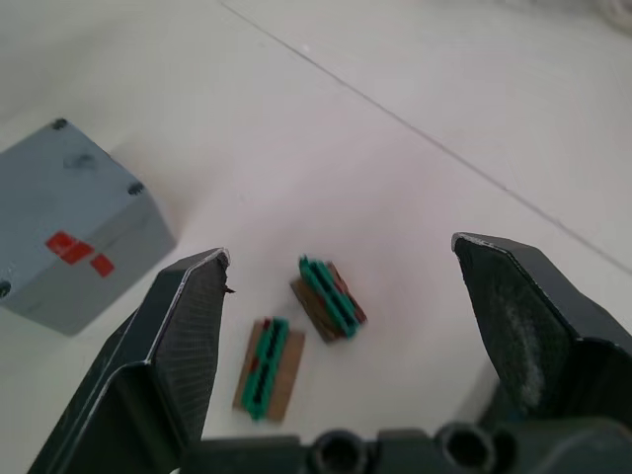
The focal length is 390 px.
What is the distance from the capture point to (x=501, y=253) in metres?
0.08

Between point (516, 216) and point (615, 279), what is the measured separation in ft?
0.20

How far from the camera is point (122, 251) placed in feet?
0.60

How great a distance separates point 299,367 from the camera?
0.607 feet

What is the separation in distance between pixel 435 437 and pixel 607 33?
389mm

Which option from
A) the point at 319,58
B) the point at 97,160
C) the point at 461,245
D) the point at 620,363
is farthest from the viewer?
the point at 319,58

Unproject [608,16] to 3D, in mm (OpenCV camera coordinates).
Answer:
(246, -182, 319)

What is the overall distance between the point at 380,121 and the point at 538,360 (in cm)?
21.8

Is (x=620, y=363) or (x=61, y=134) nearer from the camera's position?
(x=620, y=363)

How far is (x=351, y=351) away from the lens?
188 millimetres

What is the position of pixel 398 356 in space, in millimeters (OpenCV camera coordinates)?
(40, 60, 186)

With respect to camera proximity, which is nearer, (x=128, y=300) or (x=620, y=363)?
(x=620, y=363)

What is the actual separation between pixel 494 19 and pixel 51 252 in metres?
0.36

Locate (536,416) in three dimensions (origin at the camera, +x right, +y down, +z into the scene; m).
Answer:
(0.039, 0.032, 0.066)

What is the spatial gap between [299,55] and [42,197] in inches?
8.15

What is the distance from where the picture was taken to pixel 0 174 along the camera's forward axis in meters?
0.17

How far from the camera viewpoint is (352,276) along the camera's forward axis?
20.6cm

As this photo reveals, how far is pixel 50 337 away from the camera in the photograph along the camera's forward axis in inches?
7.76

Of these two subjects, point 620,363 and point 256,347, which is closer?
point 620,363

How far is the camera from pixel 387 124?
25.9 cm

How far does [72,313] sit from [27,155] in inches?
3.03

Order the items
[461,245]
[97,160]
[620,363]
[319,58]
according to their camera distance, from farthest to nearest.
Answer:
[319,58] → [97,160] → [461,245] → [620,363]

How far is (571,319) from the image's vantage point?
6.1 cm
